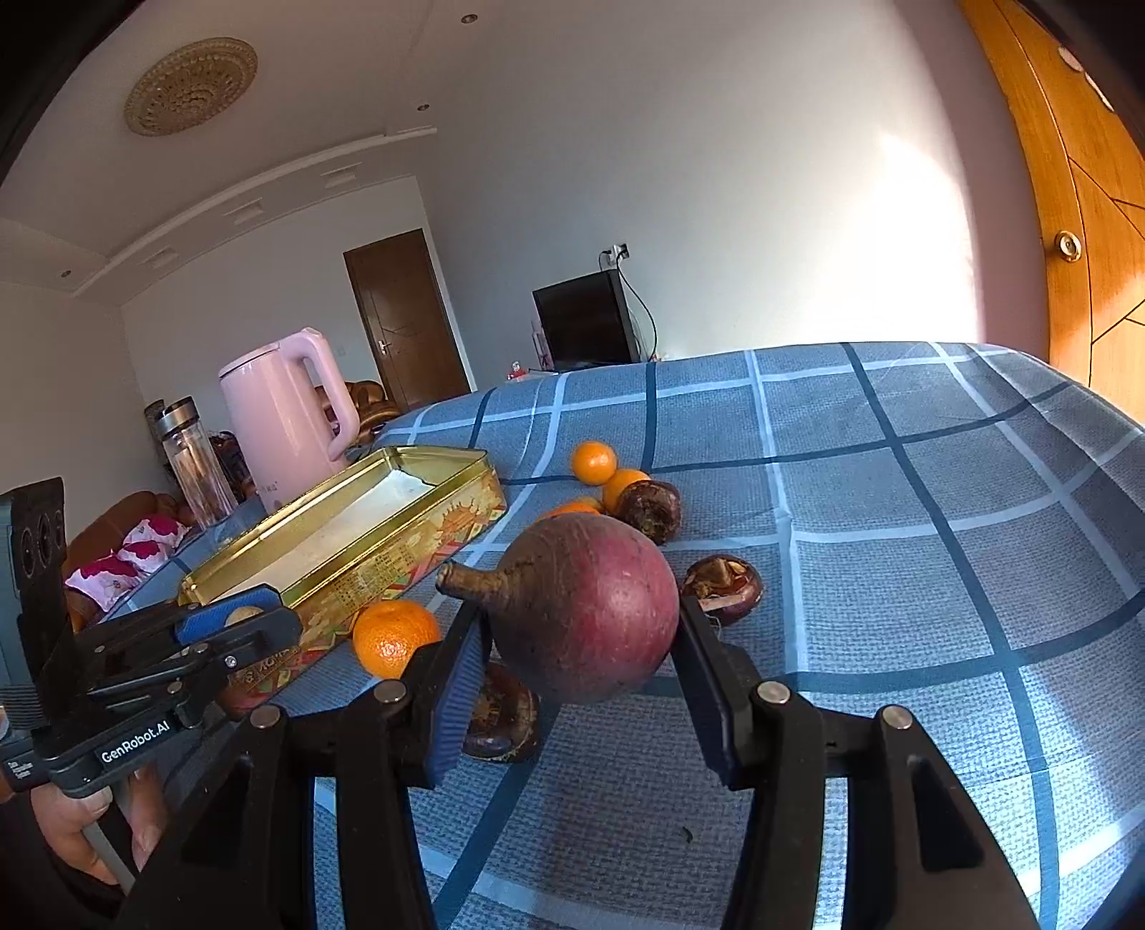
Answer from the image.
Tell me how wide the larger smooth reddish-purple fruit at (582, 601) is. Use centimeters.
about 4.4 cm
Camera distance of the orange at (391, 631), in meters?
about 0.195 m
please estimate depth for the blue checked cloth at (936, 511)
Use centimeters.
about 20.4 cm
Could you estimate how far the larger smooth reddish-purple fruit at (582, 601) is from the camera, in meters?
about 0.090 m
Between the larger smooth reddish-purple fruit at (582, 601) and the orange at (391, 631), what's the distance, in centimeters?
about 14.8 cm
